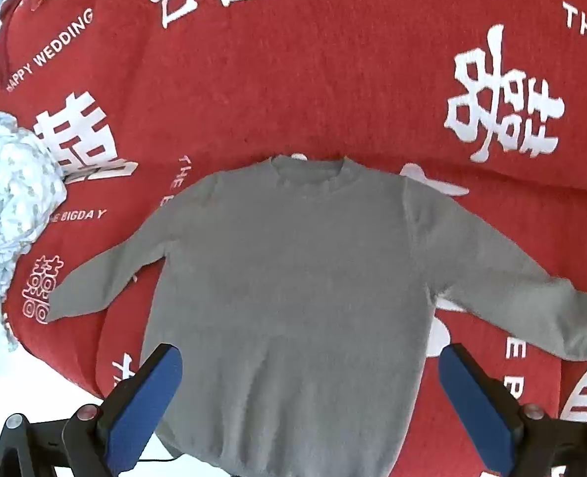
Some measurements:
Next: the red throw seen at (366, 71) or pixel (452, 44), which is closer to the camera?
pixel (452, 44)
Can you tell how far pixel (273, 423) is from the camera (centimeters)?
32.9
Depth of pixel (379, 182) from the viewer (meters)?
0.452
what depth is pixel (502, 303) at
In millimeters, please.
320
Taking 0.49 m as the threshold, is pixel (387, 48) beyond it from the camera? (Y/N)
N
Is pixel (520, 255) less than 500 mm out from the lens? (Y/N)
Y
